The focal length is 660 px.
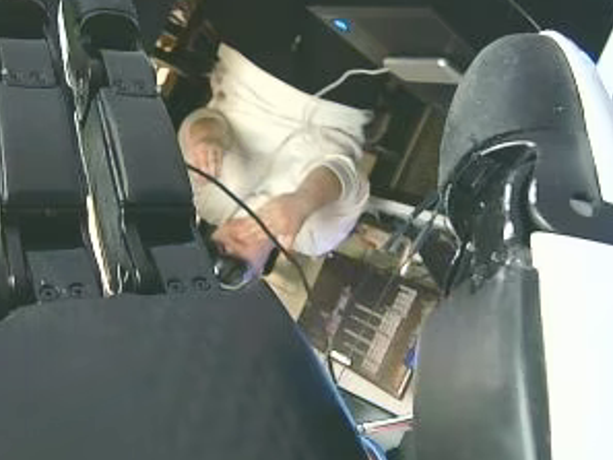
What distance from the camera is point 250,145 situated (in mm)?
1533

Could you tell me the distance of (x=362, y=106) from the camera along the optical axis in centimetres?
159.5

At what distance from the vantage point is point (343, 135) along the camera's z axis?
1.580 m

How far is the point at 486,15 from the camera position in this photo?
0.949 m
